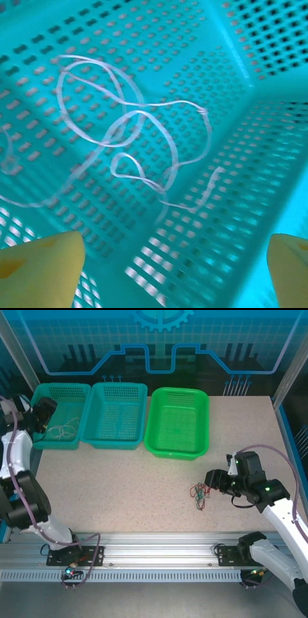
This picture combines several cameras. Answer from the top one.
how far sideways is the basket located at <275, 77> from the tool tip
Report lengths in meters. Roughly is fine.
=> 0.12 meters to the right
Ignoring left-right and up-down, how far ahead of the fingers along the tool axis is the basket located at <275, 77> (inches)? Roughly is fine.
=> 10 inches
